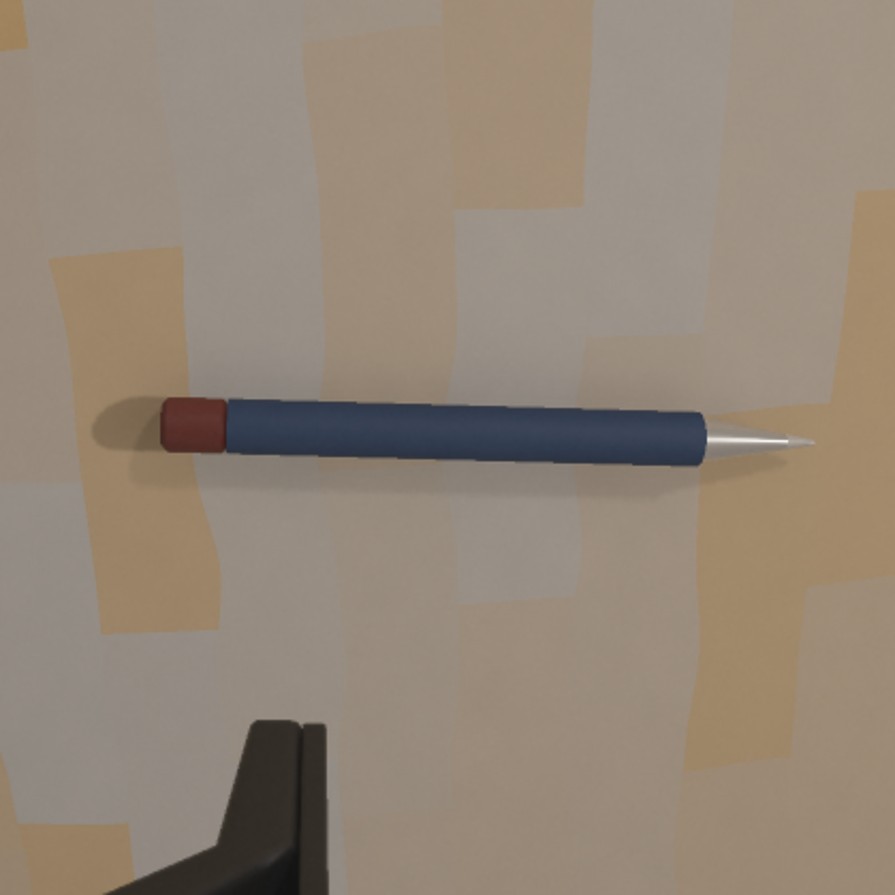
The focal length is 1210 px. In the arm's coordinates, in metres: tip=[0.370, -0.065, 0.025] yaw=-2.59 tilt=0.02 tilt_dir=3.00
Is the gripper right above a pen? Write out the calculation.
Pen: pixel (458, 432)
Going straight down, the gripper lands at: (489, 453)
Offset right in the picture ≈ -0.005 m
Offset up in the picture ≈ 0.003 m
Picture right, in the arm's axes = (cos(yaw), sin(yaw)) = (cos(-2.59), sin(-2.59)) = (-0.852, -0.524)
Picture up, in the arm's axes = (-sin(yaw), cos(yaw)) = (0.524, -0.852)
Move = offset right * picture right + offset up * picture up = -0.005 * (-0.852, -0.524) + 0.003 * (0.524, -0.852) = (0.006, 0.000) m
Target = tip + move = (0.370, -0.065) + (0.006, 0.000) = (0.376, -0.065) m
Length of the move = sqrt(0.006^2 + 0.000^2) = 0.006 m
Lined up (within 0.02 m)? 0.006 < 0.02, so yes
